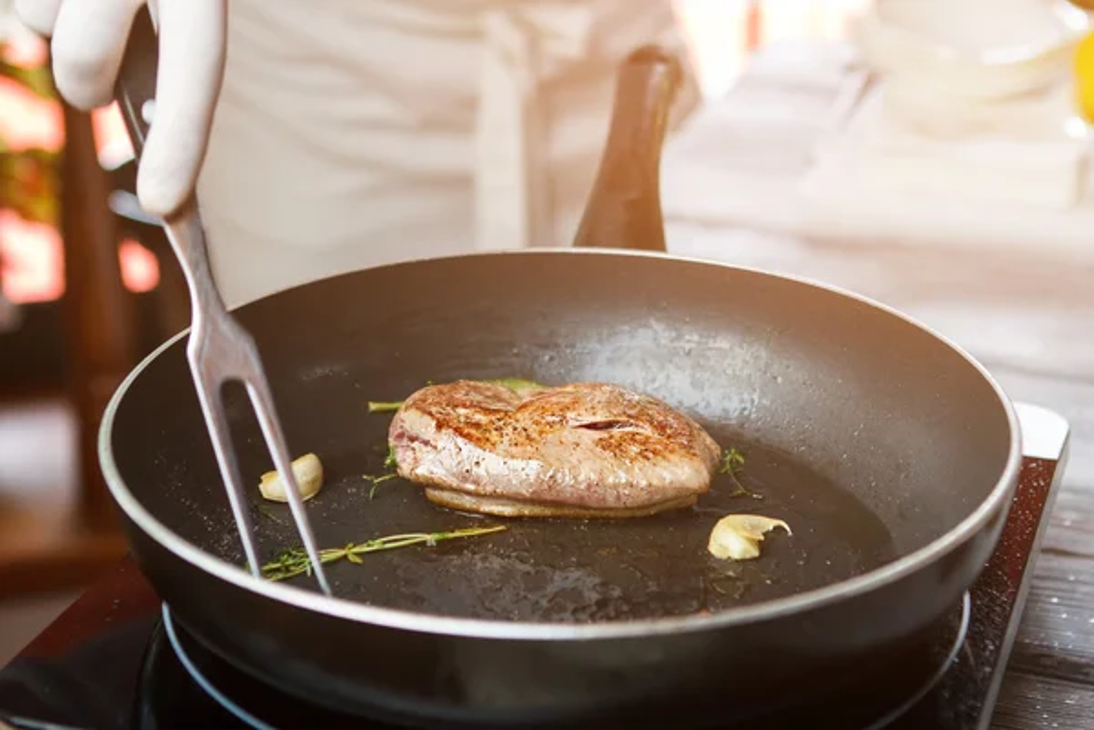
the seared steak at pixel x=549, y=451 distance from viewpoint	0.645 meters
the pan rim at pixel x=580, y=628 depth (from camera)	0.483 meters
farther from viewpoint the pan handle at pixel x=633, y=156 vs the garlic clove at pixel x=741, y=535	the pan handle
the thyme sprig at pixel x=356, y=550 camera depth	0.612 meters
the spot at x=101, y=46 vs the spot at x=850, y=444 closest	the spot at x=101, y=46
